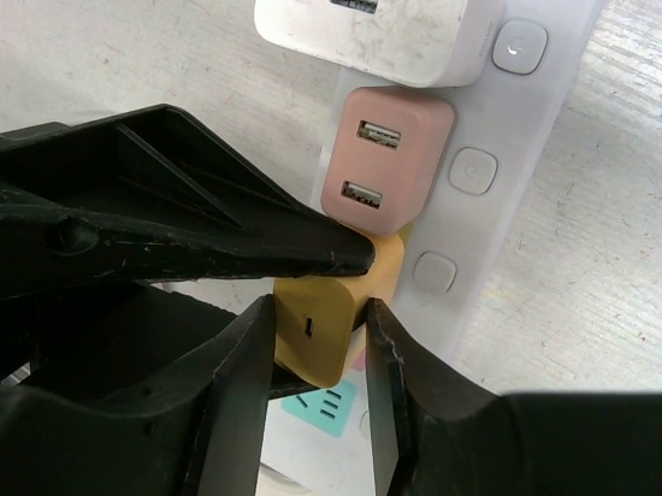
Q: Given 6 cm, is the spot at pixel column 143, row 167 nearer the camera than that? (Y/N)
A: N
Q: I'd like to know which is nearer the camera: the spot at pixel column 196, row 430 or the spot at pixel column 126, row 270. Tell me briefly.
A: The spot at pixel column 196, row 430 is the nearer one.
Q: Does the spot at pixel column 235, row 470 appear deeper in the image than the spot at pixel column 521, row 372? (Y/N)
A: N
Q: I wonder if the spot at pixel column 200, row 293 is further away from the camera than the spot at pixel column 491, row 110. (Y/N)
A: Y
